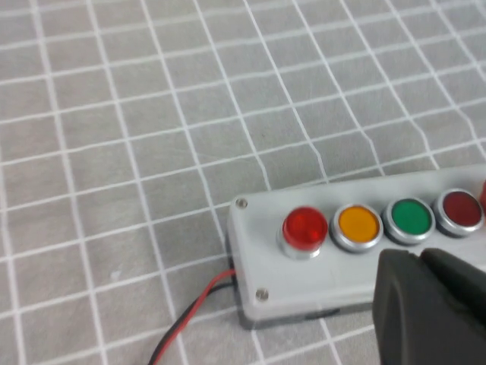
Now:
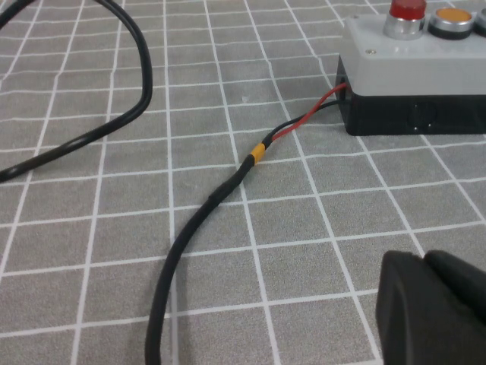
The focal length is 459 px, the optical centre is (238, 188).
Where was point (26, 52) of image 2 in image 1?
out of view
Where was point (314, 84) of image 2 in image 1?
[199, 227]
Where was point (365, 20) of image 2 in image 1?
[255, 215]
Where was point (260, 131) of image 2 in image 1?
[138, 339]
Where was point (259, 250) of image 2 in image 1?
out of view
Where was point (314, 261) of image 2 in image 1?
out of view
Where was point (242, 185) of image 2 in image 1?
out of view
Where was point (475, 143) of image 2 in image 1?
hidden
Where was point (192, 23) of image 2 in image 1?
[31, 102]
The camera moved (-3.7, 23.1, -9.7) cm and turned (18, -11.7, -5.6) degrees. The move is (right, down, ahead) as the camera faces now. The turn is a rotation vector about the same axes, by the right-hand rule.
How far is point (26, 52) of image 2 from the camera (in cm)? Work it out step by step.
Match in image 1: out of view, so can't triangulate
Depth ≈ 48.0 cm
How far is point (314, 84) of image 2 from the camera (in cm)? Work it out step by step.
Match in image 1: (199, 227)
Lens distortion: small
With the camera's turn undone = (199, 227) rotated by (-18, 11.7, 5.6) degrees = (283, 382)
Parallax in y = 382 - 84 = 298 px
Pixels from centre = 382 - 188 = 194 px
Depth = (focal length * move down - pixels from centre * move ahead) / parallax = (459 * 23.1 - 194 * (-9.7)) / 298 = (10602.9 - (-1881.8)) / 298 = 12484.7 / 298 = 41.9 cm
